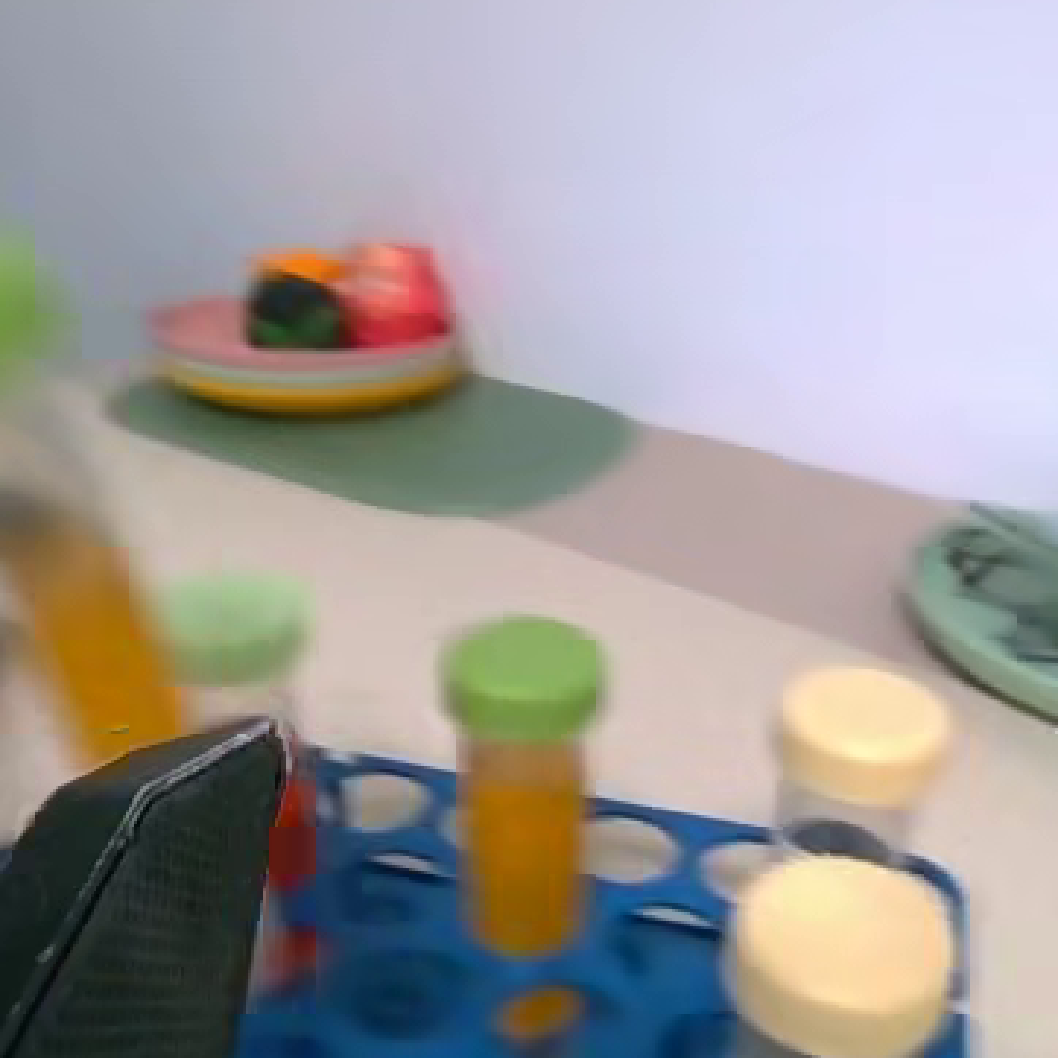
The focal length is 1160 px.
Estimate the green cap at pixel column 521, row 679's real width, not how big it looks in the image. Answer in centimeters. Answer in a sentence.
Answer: The estimated width of the green cap at pixel column 521, row 679 is 3.3 cm.
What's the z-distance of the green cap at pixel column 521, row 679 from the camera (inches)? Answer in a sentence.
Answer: Relative to the camera, the green cap at pixel column 521, row 679 sits at a depth of 9.2 in.
